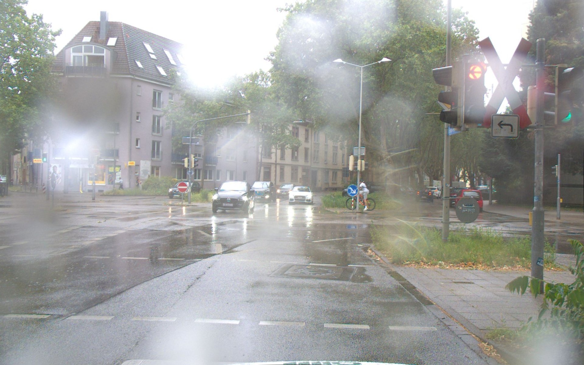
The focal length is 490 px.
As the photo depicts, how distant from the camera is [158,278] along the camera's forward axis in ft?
24.3

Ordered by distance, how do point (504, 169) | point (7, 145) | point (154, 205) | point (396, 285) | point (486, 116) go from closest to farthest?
1. point (486, 116)
2. point (396, 285)
3. point (154, 205)
4. point (504, 169)
5. point (7, 145)

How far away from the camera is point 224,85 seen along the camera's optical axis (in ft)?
181

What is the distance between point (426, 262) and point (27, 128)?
1328 inches

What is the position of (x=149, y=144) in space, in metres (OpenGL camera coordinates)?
(-16.52, 3.74, -55.00)

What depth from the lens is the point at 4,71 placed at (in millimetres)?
34464

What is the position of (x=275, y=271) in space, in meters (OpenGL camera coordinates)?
(-0.36, -1.46, -8.18)

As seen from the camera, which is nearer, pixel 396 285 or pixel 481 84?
pixel 481 84

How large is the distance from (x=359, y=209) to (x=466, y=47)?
23117 millimetres

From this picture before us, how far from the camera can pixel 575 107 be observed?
6831 millimetres

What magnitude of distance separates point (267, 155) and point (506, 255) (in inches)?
2604

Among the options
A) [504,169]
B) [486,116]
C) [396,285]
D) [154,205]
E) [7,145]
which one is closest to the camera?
[486,116]

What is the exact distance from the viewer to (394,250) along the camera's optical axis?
9.55 m

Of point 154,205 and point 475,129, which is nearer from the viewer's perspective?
point 475,129

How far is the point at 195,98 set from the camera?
52.4 metres

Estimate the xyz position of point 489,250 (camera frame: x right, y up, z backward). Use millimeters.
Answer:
(4003, -1410, -10190)

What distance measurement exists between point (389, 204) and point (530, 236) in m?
22.0

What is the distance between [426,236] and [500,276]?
337 centimetres

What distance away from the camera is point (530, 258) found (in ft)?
31.5

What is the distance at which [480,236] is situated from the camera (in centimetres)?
1179

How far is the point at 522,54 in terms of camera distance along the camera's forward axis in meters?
7.03

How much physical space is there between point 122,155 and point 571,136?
2012 inches

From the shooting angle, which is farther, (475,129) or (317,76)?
(317,76)
